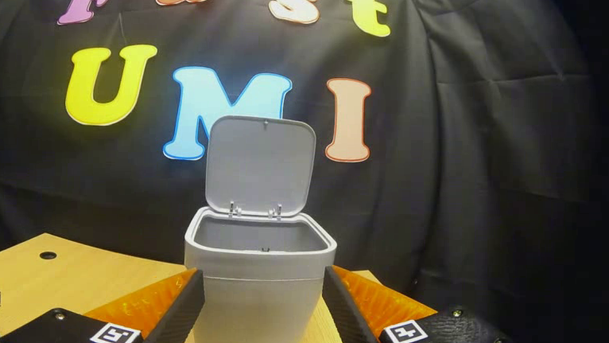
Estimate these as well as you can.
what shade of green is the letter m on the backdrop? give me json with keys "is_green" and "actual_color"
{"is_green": false, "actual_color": "light blue"}
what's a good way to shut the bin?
push the lid over from behind
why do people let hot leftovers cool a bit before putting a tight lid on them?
so steam doesn't get trapped and make the food soggy.
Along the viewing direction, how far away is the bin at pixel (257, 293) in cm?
The bin at pixel (257, 293) sits about 28.5 centimeters away.
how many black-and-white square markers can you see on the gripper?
there are two of them.
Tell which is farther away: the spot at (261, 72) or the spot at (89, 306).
The farther one is the spot at (261, 72).
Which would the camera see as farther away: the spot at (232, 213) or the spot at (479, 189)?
The spot at (479, 189) is further.
